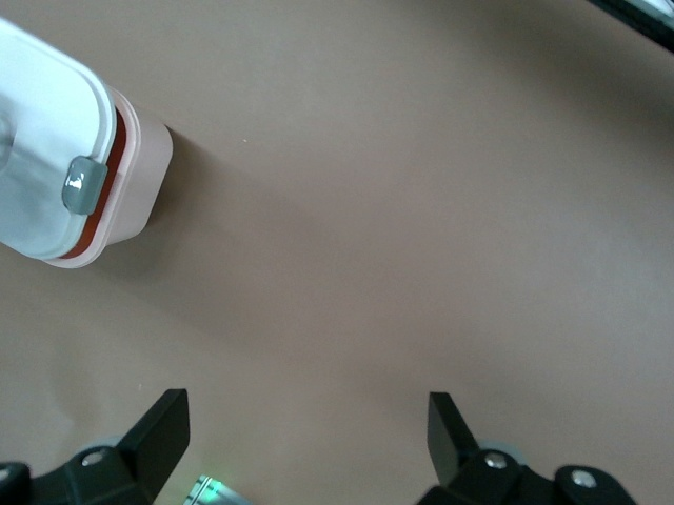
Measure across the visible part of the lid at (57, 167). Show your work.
Actual span: about 23.4 cm
Opposite edges: (57, 51), (57, 257)
Span in pixels = 257 - 51 = 206 px
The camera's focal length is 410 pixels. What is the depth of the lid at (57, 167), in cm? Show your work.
Depth = focal length * actual span / span in pixels = 410 * 23.4 / 206 = 46.6 cm
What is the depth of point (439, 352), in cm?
62.4
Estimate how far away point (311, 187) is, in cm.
60.5
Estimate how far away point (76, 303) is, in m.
0.681
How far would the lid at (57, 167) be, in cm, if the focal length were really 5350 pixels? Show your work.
Depth = focal length * actual span / span in pixels = 5350 * 23.4 / 206 = 607.7 cm
